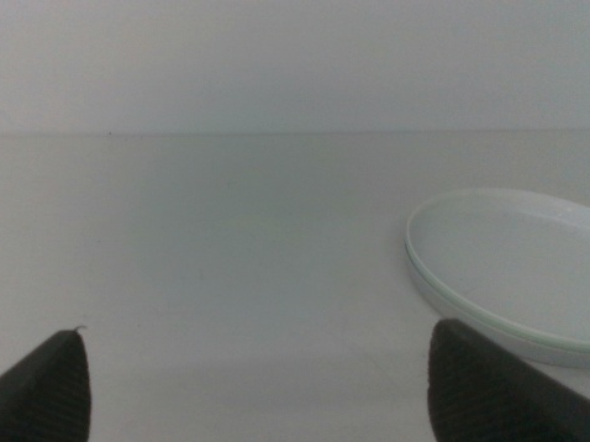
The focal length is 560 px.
(1) Am I to the right of the white bowl near <521, 258>, meaning I should slide left?
Solution: No.
(2) Depth to the white bowl near <521, 258>, please.
Solution: 17.3 inches.
